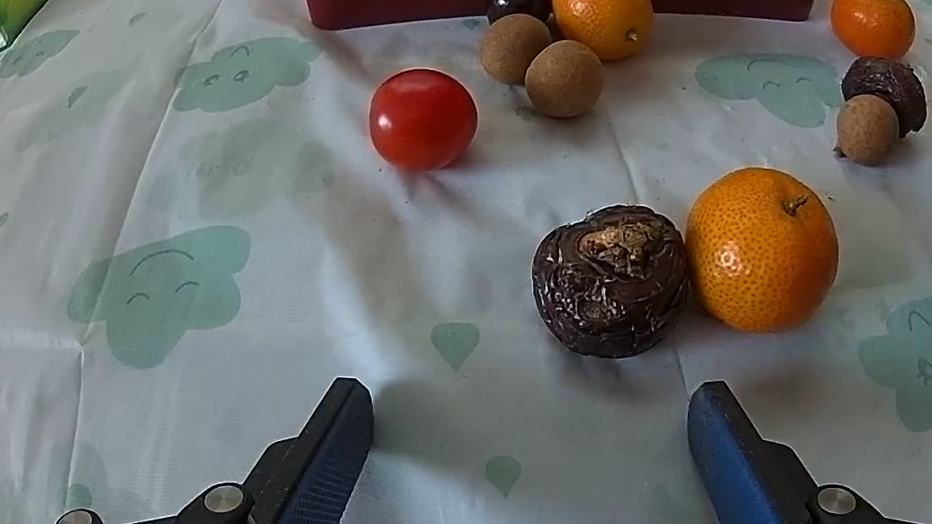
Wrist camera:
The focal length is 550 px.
Question: If this photo were flipped left to right, would the dark wrinkled fruit seen at [608, 275] appear to the right or left of the red tomato seen at [423, 112]?
Answer: Left.

Question: If the aim is to nudge the red tomato seen at [423, 112] so it ends up nearer the dark wrinkled fruit seen at [608, 275], should the gripper contact the red tomato seen at [423, 112] on its right or left side from the camera's perspective?
Answer: Left.

